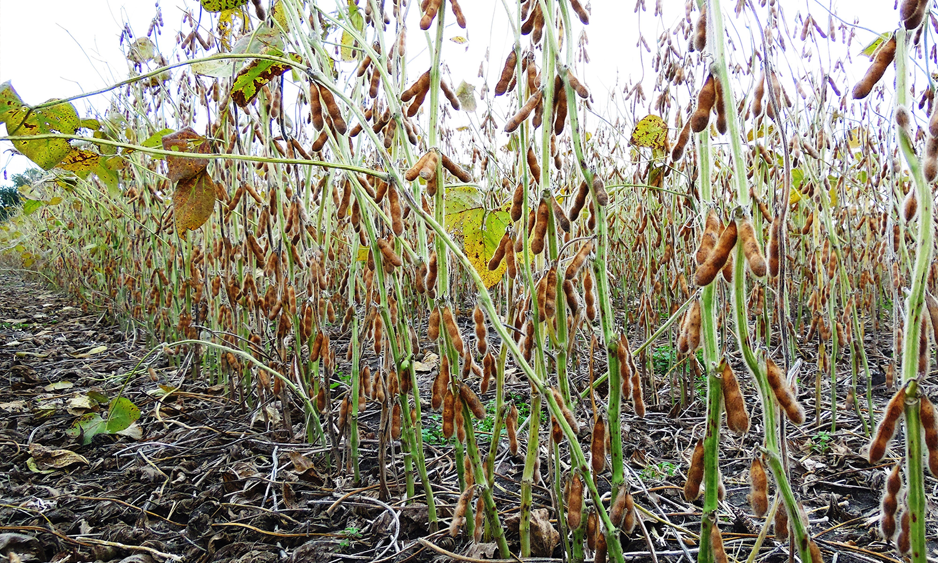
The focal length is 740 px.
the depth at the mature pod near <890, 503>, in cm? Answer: 43.7
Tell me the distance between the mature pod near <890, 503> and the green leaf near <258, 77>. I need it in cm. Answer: 55.6
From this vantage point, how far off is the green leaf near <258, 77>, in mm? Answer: 623
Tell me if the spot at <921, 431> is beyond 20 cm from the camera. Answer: yes
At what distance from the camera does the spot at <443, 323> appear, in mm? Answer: 565
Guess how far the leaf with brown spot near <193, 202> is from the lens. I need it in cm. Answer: 59.5
